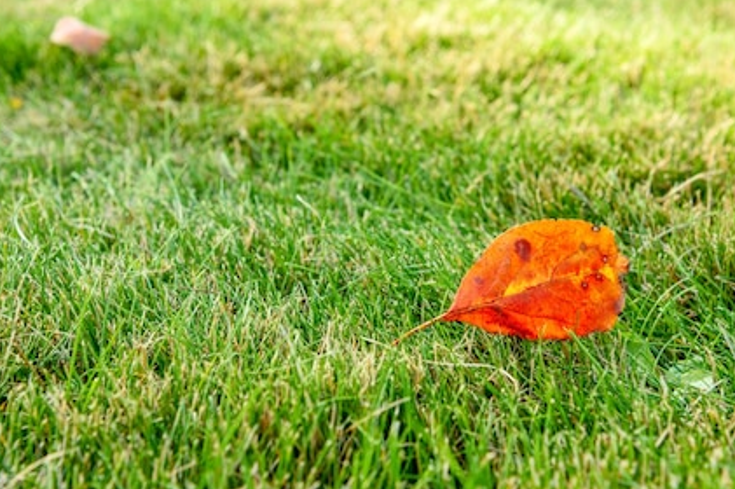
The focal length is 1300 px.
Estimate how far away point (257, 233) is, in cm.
52.1
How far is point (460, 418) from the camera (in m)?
0.449
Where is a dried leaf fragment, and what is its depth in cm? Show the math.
Location: (543, 283)
Endpoints: (395, 343), (627, 264)
Span in the image = √((627 - 395)² + (343 - 264)²) = 245 px
Actual span ≈ 8.9 cm
Depth = focal length × actual span / span in the image = 1300 × 8.9 / 245 = 47.2 cm
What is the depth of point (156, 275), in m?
0.503
